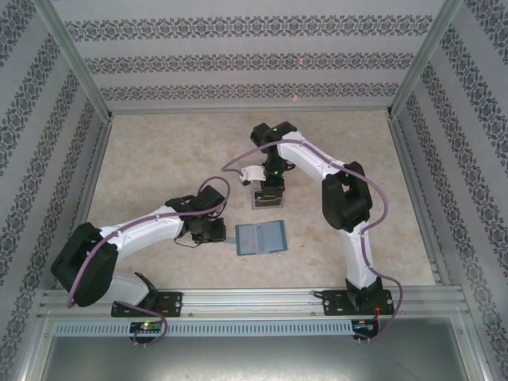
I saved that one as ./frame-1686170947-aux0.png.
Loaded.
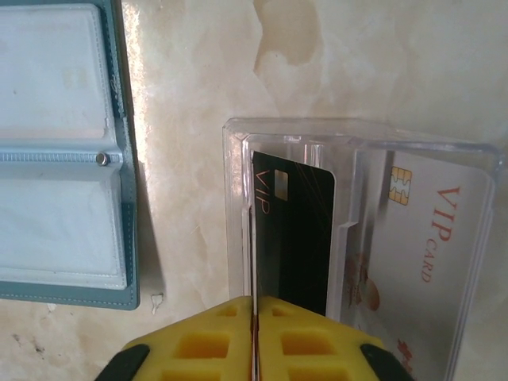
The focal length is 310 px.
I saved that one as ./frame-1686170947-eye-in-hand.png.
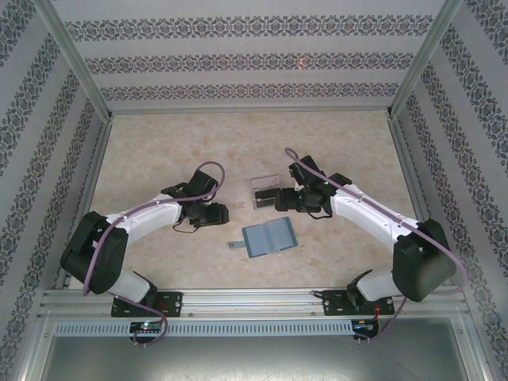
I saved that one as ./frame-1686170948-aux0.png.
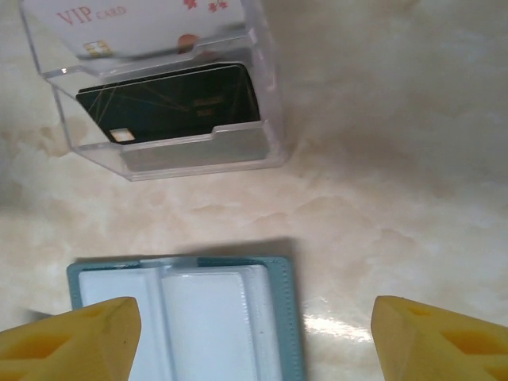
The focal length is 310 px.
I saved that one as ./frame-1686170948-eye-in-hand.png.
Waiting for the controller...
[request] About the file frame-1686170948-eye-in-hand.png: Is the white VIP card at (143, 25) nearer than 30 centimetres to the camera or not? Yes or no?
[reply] Yes
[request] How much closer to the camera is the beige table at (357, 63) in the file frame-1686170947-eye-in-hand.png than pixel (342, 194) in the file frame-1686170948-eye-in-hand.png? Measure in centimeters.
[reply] 4.1
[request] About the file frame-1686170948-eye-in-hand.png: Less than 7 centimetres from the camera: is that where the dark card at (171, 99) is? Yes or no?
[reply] No
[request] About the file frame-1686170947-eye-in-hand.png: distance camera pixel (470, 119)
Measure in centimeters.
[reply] 12.9
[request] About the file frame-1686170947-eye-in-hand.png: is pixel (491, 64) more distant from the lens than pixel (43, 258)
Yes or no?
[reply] No
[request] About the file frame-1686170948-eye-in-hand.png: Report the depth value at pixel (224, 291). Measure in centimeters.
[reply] 19.2
